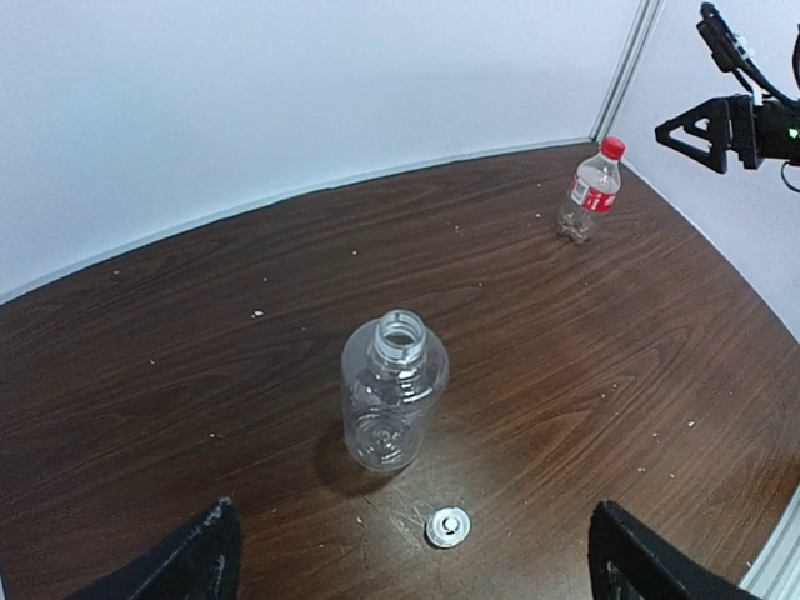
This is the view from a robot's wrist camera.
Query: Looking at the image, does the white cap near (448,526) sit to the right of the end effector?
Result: yes
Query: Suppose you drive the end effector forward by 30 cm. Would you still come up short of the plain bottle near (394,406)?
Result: no
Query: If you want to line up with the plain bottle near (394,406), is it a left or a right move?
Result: left
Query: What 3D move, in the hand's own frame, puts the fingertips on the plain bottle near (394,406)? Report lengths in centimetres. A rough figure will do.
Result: left 1 cm, down 6 cm, forward 13 cm
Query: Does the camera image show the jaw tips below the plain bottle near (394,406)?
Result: yes
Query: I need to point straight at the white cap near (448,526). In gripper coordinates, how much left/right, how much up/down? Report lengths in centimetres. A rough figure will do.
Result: right 3 cm, down 19 cm
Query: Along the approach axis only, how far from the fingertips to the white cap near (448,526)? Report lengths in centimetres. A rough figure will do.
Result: about 14 cm
